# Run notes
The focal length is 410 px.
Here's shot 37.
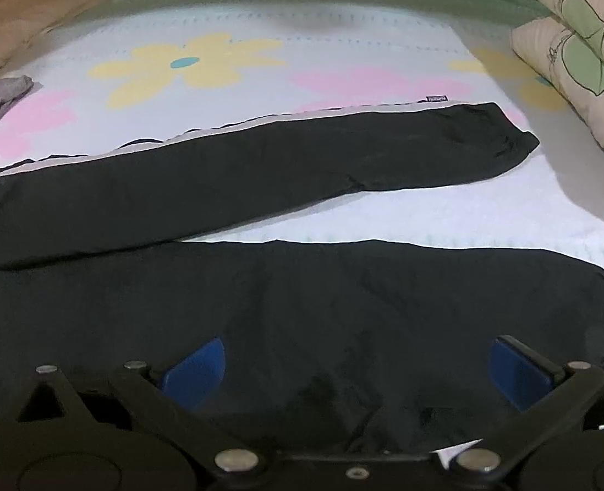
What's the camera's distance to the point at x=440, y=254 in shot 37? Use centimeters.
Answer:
28.9 cm
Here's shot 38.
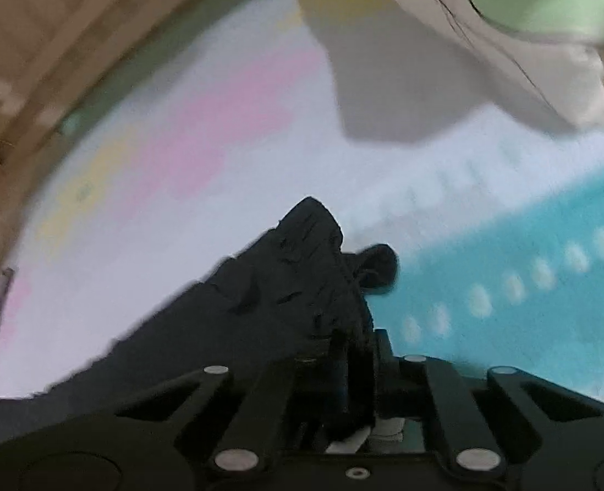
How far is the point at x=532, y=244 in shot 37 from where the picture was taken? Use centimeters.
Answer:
32.1 cm
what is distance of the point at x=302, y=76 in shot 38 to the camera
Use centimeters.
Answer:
45.9 cm
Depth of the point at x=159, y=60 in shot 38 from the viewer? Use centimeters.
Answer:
102.9 cm
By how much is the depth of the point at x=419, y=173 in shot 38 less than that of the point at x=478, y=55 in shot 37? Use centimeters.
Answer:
36.0 cm
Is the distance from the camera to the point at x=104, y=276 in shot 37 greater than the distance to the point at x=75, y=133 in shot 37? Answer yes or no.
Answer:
No
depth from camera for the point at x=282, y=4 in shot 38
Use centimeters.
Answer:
69.0 cm
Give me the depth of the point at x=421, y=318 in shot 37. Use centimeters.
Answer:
25.7 cm
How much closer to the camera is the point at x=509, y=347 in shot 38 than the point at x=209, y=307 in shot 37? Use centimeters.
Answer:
8.6 cm
